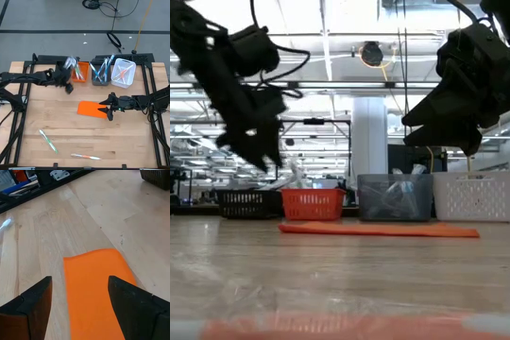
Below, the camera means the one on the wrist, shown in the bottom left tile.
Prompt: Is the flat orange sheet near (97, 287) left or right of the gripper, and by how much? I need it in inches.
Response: About 1.4 inches right, I think.

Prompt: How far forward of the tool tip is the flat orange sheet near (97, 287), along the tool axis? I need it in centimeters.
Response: 9.6 centimeters ahead.

